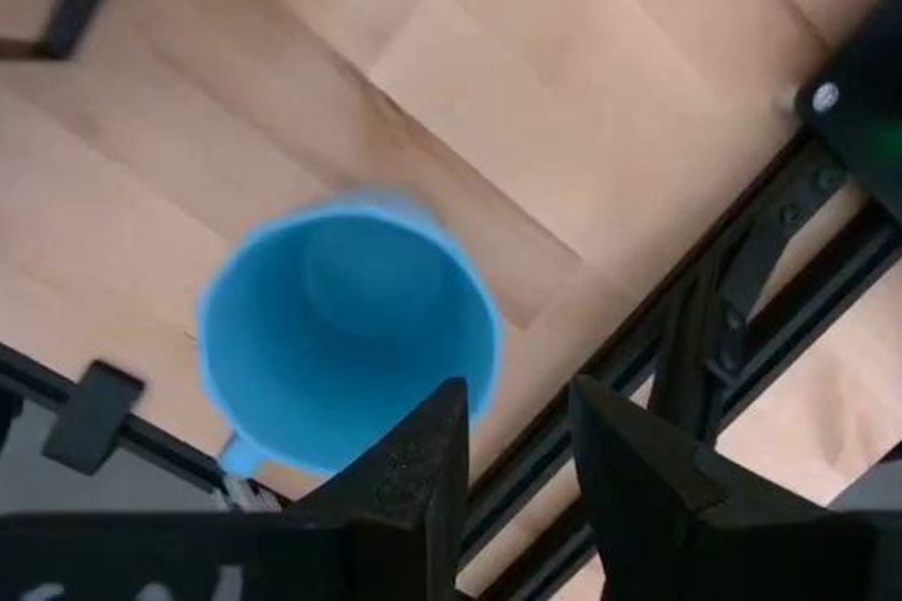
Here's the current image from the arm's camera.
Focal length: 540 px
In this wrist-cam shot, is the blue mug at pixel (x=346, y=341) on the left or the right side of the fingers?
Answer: Left!
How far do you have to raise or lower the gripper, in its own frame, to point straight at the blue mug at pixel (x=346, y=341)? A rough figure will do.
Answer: Go 5 cm down.
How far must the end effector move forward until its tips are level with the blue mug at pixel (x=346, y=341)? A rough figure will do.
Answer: It's 13 cm.
